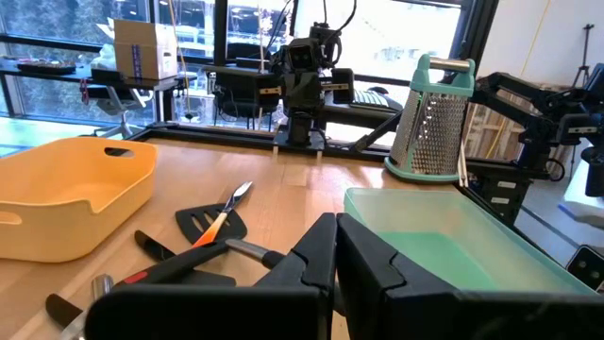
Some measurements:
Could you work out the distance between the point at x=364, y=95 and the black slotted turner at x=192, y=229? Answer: 102.2 cm
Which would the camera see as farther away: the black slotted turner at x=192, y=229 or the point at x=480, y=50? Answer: the point at x=480, y=50
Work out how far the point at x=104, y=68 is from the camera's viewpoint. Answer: 203.2 cm
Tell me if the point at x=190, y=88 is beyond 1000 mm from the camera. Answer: yes
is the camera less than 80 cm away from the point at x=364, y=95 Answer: no
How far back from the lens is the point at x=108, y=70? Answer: 198.0 cm
